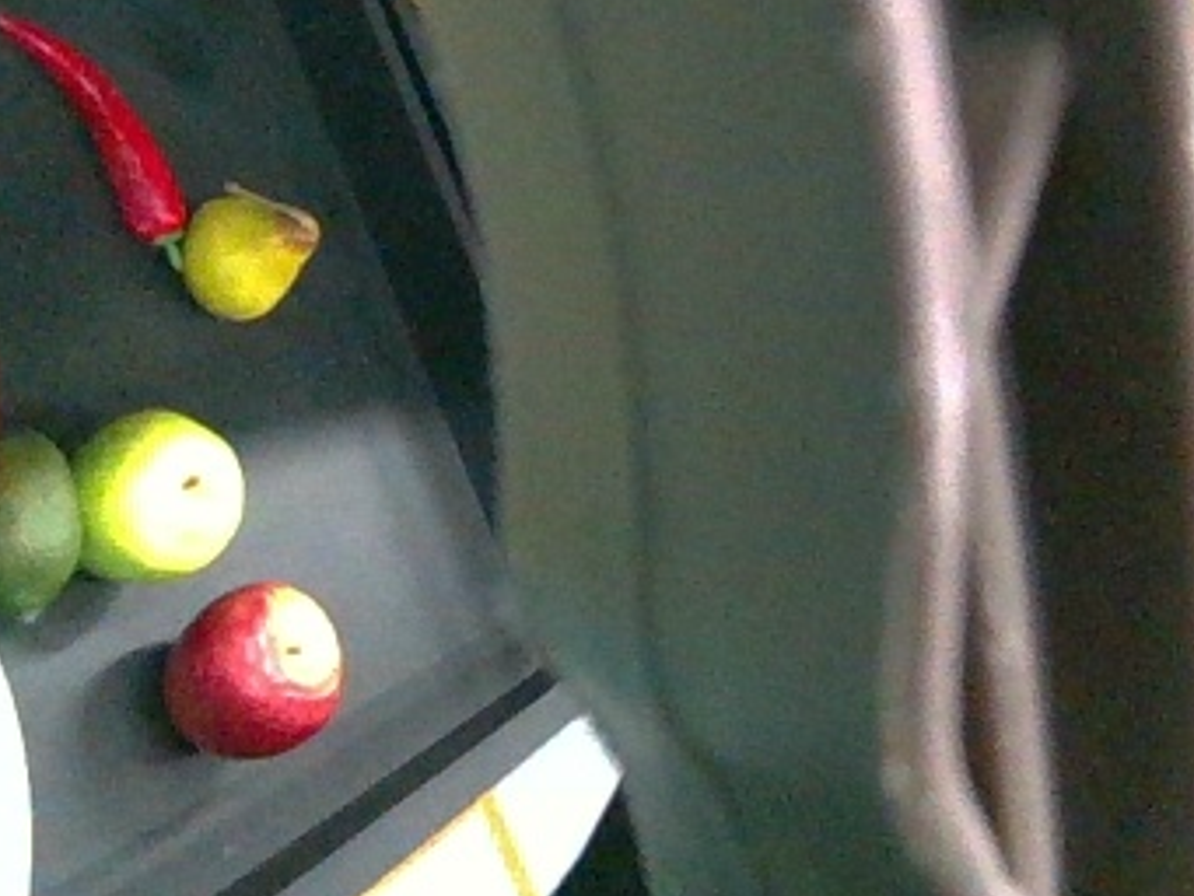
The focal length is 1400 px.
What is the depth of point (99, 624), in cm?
64.4
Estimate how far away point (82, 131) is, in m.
0.761
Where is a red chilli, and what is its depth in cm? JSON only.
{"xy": [141, 176], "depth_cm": 75.3}
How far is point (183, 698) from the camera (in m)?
0.637
